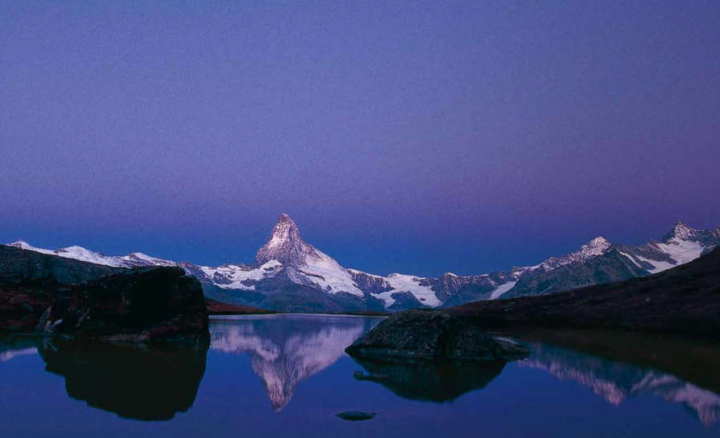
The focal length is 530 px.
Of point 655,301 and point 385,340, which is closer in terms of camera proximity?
point 385,340

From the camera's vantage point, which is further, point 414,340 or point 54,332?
point 54,332

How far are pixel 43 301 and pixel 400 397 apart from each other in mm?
57510

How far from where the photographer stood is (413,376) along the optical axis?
25073mm

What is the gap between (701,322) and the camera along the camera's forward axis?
56.4 meters

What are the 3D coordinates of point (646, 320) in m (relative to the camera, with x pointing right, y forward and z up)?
(35.80, 65.55, -12.65)

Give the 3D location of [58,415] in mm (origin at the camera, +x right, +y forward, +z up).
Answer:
(-8866, 15997, -5787)

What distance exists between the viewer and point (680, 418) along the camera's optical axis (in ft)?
56.8

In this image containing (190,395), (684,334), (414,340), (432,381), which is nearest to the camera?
(190,395)

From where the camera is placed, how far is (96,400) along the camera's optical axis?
59.0 feet

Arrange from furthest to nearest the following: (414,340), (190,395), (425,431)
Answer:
(414,340), (190,395), (425,431)

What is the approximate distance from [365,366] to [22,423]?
17413 mm

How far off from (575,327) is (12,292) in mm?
73518

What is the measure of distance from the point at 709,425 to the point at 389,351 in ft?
64.4

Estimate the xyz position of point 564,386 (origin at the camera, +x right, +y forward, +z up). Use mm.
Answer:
(9098, 23509, -7444)

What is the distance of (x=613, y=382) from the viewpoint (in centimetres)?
2458

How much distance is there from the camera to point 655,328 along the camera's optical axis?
61024 millimetres

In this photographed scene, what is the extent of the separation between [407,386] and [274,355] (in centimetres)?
1359

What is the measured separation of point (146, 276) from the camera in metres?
44.1

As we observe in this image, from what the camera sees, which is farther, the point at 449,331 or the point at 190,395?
the point at 449,331

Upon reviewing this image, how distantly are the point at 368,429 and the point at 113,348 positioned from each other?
79.4 ft

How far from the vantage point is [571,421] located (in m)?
16.9

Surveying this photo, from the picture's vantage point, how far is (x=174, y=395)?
19.1 m
